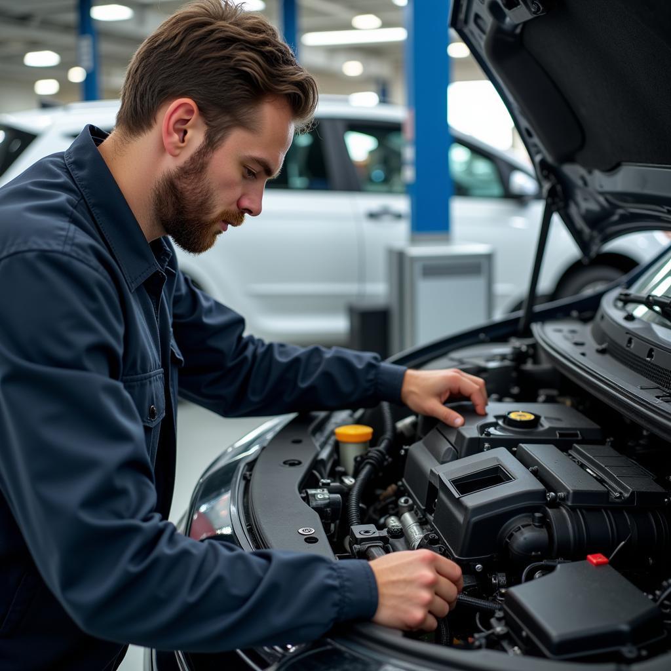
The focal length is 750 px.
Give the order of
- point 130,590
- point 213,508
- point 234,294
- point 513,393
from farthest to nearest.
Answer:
point 234,294 > point 513,393 > point 213,508 > point 130,590

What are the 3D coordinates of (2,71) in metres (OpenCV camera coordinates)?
(-7.63, -6.06, 17.20)

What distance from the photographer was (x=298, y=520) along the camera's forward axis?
1.32 meters

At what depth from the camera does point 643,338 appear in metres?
1.63

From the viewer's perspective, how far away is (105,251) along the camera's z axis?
1.20 meters

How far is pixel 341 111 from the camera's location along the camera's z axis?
485 centimetres

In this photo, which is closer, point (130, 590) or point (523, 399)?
point (130, 590)

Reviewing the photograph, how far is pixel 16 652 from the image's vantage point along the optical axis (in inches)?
46.5

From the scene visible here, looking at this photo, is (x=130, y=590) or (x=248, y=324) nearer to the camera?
(x=130, y=590)

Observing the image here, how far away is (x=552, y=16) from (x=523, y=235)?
3.58 m

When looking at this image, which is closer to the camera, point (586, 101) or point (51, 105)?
point (586, 101)

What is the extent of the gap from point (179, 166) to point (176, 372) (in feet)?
1.64

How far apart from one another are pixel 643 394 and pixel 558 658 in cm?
65

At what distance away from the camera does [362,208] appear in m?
4.83

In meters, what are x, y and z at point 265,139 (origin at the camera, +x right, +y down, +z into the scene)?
(-0.12, -0.34, 1.31)

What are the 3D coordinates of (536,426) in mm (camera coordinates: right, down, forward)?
(418, 188, 1560)

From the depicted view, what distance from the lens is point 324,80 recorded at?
1884 centimetres

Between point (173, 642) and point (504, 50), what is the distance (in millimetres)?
1464

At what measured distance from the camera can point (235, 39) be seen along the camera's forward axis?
4.31 feet

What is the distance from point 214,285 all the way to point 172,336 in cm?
305

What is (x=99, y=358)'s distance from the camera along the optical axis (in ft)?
3.53

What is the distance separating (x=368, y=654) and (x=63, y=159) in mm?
977

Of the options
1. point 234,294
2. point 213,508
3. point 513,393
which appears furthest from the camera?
point 234,294
